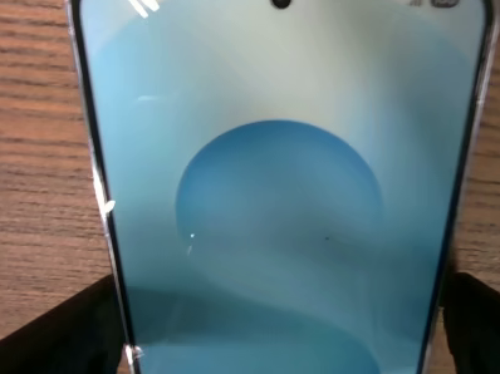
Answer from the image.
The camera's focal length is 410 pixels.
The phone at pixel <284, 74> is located 5 cm from the end effector's fingertips.
